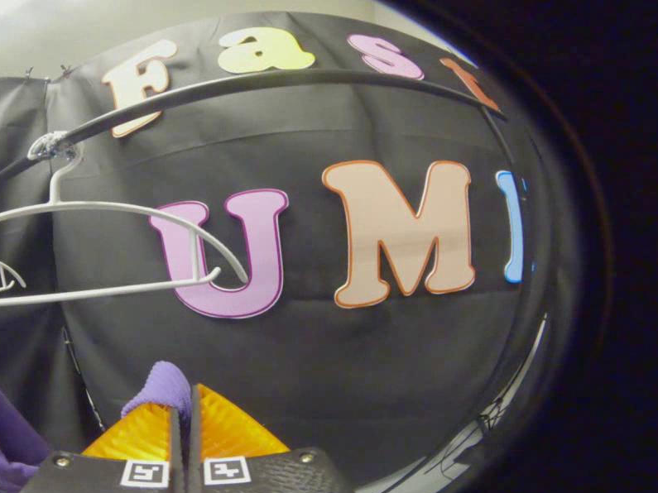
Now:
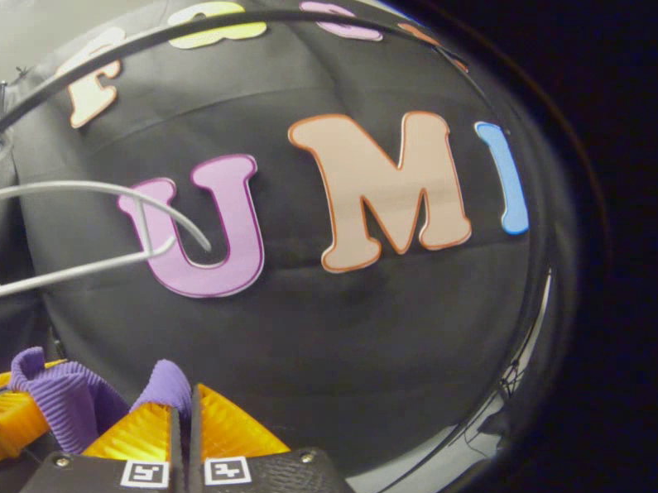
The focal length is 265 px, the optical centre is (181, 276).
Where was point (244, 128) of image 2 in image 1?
[281, 163]
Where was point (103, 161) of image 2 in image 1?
[141, 175]
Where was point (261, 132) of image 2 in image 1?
[296, 169]
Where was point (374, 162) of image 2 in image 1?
[396, 209]
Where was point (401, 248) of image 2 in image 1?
[408, 291]
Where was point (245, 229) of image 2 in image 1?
[268, 259]
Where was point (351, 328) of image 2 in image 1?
[351, 359]
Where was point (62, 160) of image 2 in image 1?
[99, 167]
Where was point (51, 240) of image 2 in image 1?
[78, 244]
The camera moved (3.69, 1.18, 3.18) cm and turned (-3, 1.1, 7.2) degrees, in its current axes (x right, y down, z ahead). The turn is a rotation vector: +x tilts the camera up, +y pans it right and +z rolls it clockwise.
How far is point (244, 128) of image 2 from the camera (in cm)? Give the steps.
Match in image 1: (281, 163)
Lens distortion: too large to triangulate
Depth: about 39.1 cm
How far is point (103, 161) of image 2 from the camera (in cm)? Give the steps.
Match in image 1: (141, 175)
Lens distortion: too large to triangulate
Depth: about 53.2 cm
